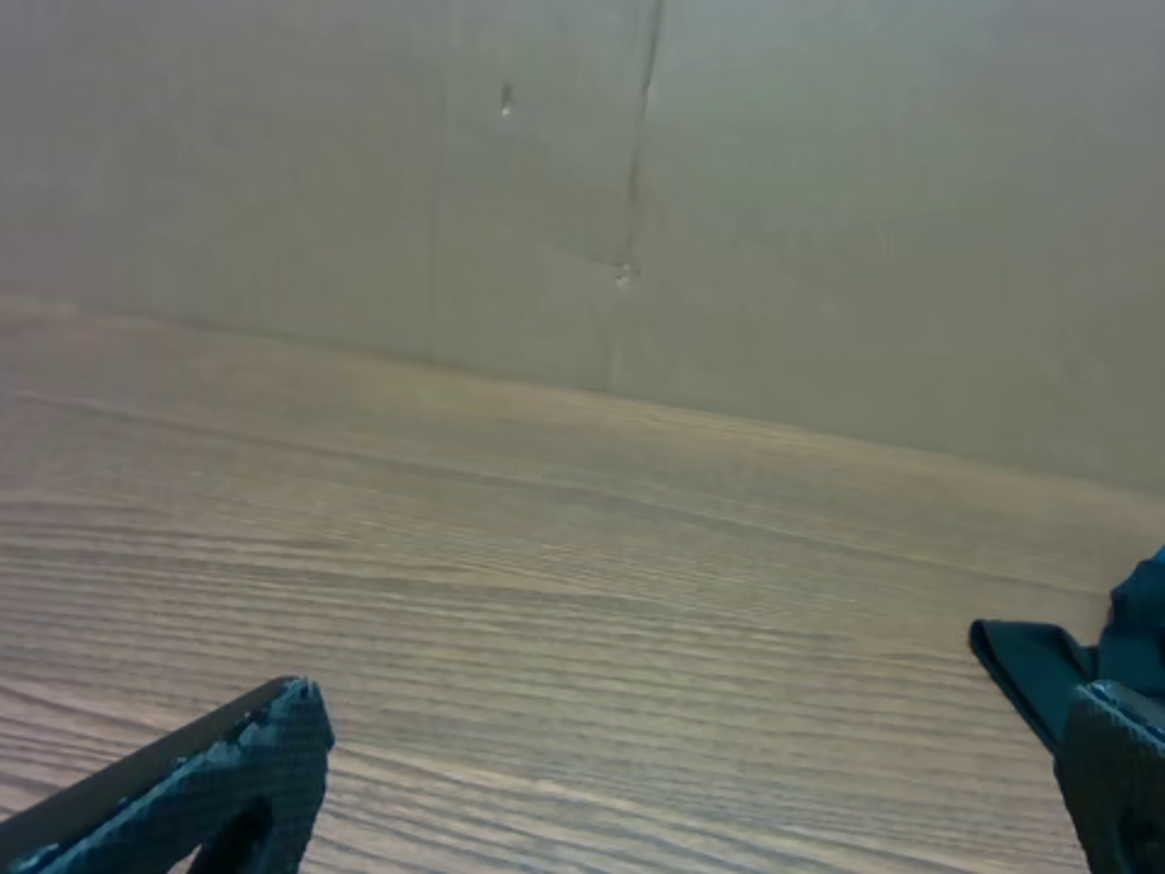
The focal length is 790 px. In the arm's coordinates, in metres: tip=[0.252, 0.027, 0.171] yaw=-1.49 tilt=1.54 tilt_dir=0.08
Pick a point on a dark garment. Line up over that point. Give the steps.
Dark garment: pixel (1035, 659)
Spot straight below the gripper: below the image
Error right in the image: about 0.201 m
Error up in the image: about 0.239 m
Image right, in the arm's axes = (cos(yaw), sin(yaw)) = (cos(-1.49), sin(-1.49)) = (0.081, -0.997)
Image up, in the arm's axes = (-sin(yaw), cos(yaw)) = (0.997, 0.081)
Move = error right * image right + error up * image up = 0.201 * (0.081, -0.997) + 0.239 * (0.997, 0.081) = (0.255, -0.181) m
New position = tip + move = (0.252, 0.027) + (0.255, -0.181) = (0.507, -0.154) m
Distance to move = sqrt(0.255^2 + (-0.181)^2) = 0.313 m
Already lined up (within 0.02 m)? 0.313 >= 0.02, so no
